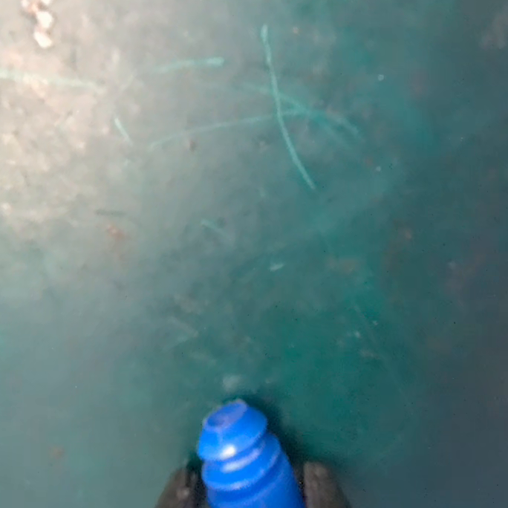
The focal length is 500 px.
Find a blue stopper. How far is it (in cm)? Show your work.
Pixel: (249, 480)
Edges: (207, 498), (290, 464)
Size in pixels = sqrt((290 - 207)^2 + (498 - 464)^2) = 90 px
Actual size ≈ 1.6 cm
Distance from the camera = focal length * actual size / size in pixels = 500 * 1.6 / 90 = 8.9 cm
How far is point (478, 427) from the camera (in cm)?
9.1
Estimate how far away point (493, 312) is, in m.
0.09
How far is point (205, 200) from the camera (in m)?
0.09
